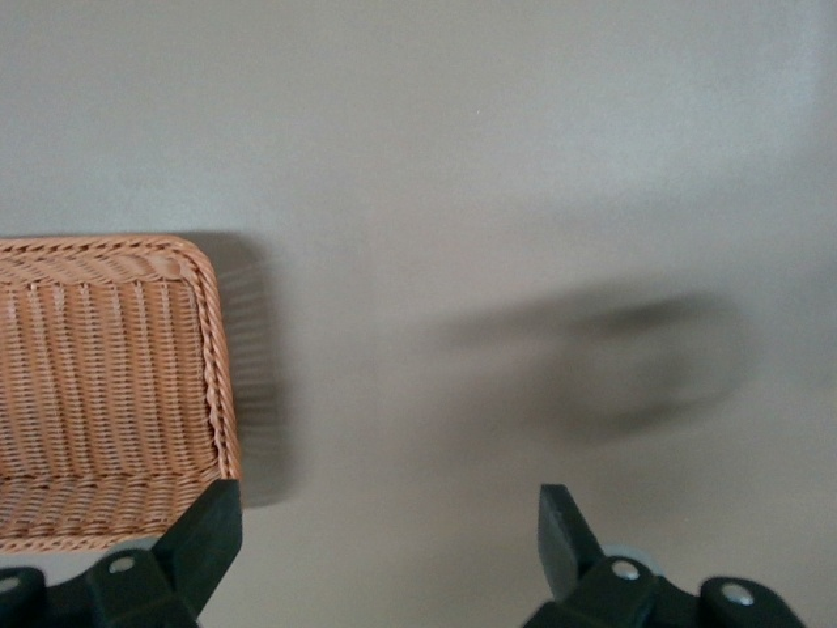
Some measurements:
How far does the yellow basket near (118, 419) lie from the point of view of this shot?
That's 43.8 cm.
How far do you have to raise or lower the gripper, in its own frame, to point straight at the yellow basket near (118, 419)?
It's 4.8 cm down in the gripper's frame.
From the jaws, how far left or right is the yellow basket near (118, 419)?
Looks like 25.5 cm to the left.
